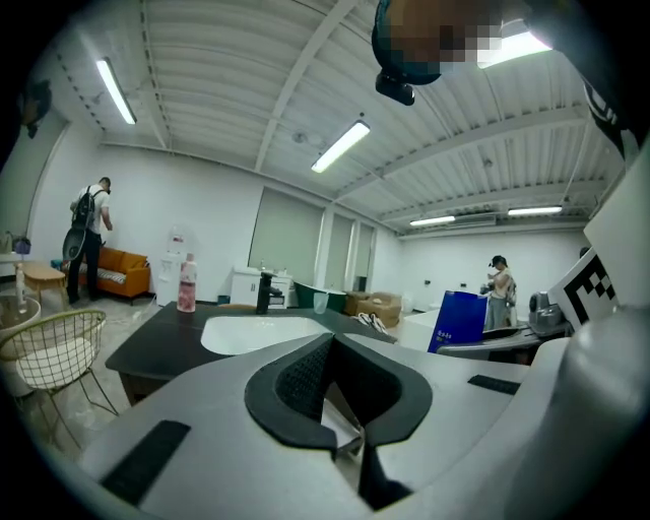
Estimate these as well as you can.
Can you see whether the surface at (234, 252) or the surface at (321, 299) is farther from the camera?
Answer: surface at (234, 252)
depth from camera for the surface at (427, 244)
Give it in meters. Just the number.
Answer: 4.31
6 meters — is the surface at (276, 175) closer than that to the camera? Yes or no?
Answer: yes
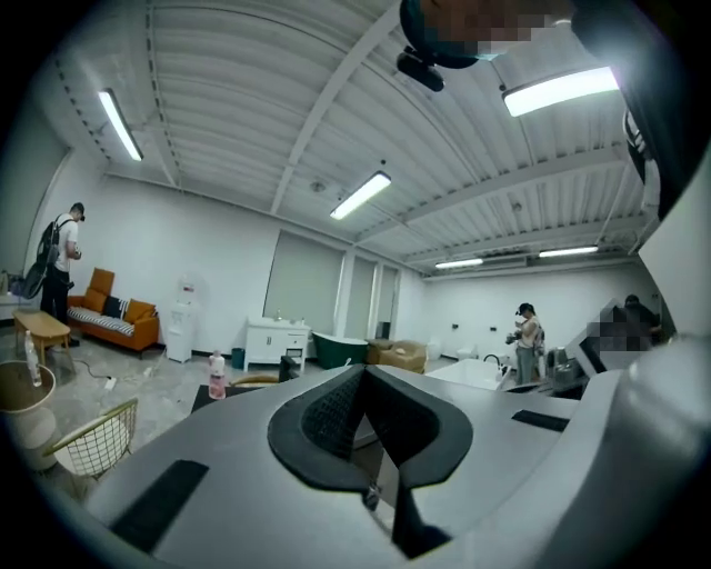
Can you see whether the surface at (461, 281) or the surface at (228, 273) is farther from the camera?
Answer: surface at (461, 281)
depth from camera for the surface at (479, 306)
Give it in meters. Just the number.
Answer: 3.93
5 meters — is the surface at (383, 352) closer than that to the camera? Yes or no?
Answer: yes
